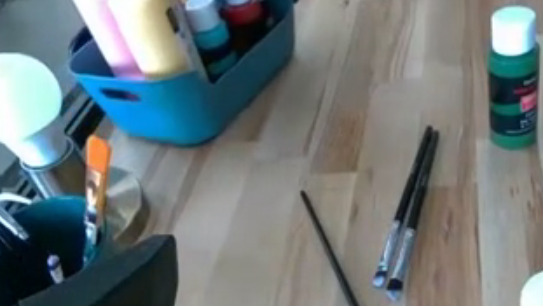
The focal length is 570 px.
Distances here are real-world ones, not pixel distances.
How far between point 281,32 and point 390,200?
21.9cm

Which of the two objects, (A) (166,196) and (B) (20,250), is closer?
(B) (20,250)

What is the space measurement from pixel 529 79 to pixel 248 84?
0.822 feet

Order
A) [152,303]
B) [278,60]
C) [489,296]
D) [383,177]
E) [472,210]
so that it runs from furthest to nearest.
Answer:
[278,60] → [383,177] → [472,210] → [489,296] → [152,303]

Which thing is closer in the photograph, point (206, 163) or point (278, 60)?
point (206, 163)

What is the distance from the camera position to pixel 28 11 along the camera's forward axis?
360.9cm

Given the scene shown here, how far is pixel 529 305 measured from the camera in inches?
7.97

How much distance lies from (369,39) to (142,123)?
0.793 ft

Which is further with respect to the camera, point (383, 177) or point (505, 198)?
point (383, 177)

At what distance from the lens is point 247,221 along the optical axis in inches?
16.55

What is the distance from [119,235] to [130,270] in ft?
1.14

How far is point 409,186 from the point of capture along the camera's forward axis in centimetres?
39.5

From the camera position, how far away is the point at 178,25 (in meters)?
0.44

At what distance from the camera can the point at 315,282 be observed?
35.9 centimetres

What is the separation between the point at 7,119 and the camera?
36.7 cm

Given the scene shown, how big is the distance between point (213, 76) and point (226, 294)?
213 mm

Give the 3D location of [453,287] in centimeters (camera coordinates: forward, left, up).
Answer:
(32.6, -10.8, -8.0)

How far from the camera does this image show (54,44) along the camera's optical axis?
3.08 m

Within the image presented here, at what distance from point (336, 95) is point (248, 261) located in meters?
0.20

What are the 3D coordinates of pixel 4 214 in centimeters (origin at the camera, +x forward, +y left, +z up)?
(31.2, 14.2, -3.3)

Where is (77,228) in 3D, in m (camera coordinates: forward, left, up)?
(0.326, 0.108, -0.043)

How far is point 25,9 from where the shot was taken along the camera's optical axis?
11.988 ft

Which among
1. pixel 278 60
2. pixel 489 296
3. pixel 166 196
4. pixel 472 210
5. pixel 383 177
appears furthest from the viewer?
pixel 278 60
